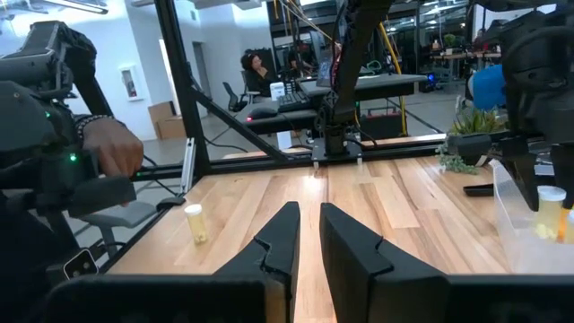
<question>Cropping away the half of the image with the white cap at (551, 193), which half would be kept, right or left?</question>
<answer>left</answer>
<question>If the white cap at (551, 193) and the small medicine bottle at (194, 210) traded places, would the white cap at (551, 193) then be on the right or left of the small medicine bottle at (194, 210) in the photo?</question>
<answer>left</answer>
